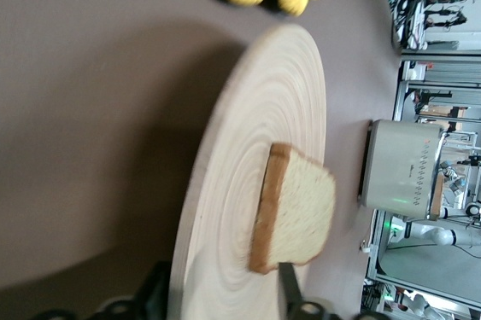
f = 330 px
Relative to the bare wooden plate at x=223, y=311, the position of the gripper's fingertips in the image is higher.
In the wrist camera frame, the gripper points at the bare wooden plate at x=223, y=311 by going down.
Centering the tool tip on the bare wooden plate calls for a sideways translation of 0.004 m left.
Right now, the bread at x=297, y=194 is 0.137 m from the gripper tips.
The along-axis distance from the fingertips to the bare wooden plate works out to 0.045 m.
